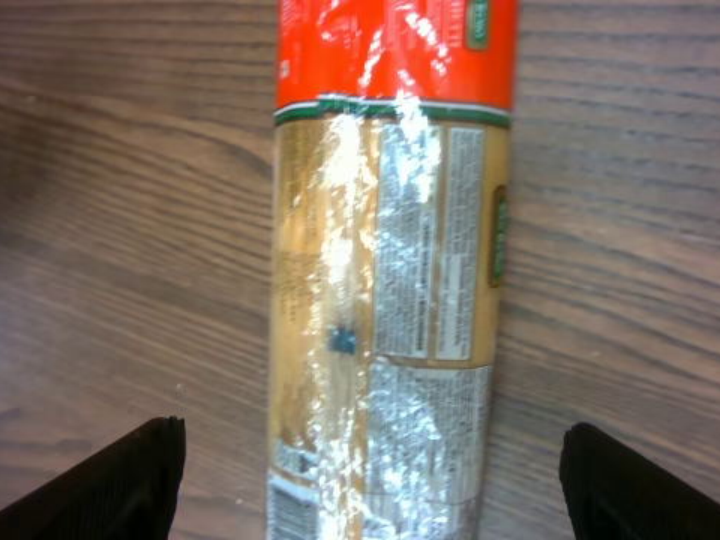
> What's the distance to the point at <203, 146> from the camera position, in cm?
Depth: 21.0 cm.
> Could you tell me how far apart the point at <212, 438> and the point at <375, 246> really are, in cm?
The distance is about 13.1 cm.
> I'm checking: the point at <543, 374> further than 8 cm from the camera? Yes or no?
yes
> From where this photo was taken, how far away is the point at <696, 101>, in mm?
Looks like 156 mm.
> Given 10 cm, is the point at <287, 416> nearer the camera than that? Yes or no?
no
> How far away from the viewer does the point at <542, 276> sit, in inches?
I'd say 6.9 in.
